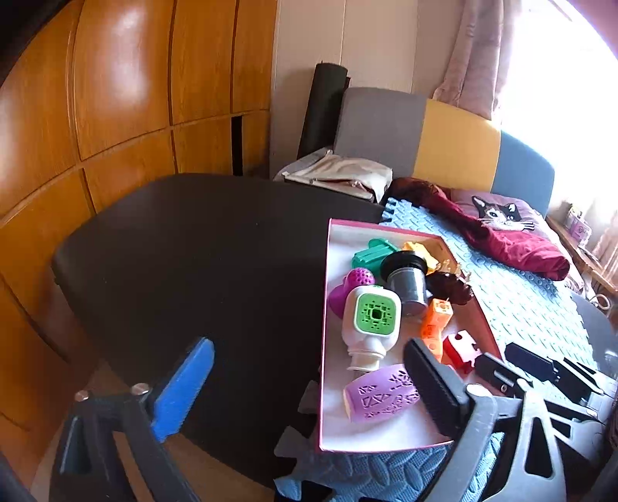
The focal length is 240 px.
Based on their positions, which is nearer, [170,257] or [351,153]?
[170,257]

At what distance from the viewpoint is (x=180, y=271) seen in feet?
1.020

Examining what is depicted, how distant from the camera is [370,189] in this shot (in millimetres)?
596

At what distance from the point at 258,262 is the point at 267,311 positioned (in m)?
0.092

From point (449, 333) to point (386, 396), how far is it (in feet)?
0.432

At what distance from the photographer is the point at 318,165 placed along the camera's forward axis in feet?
2.540

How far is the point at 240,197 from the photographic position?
0.508 meters

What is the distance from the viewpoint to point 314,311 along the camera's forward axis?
0.267 meters

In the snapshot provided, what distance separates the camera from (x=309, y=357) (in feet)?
0.725

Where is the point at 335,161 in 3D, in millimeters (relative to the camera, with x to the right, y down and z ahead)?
(100, -387, 779)

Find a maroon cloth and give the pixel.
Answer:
(521, 247)

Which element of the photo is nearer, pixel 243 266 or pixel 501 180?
pixel 243 266

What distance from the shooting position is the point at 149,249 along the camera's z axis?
0.350m

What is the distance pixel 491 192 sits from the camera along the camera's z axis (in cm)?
76.6

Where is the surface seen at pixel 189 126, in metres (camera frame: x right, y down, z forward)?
(-0.471, -0.576, 0.741)

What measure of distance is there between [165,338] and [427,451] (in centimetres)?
28.5

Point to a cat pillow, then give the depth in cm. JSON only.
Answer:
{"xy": [502, 212], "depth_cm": 63.9}

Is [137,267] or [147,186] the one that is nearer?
[137,267]

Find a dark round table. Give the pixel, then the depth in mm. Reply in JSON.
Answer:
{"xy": [193, 251], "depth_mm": 349}

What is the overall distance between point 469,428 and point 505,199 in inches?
41.32
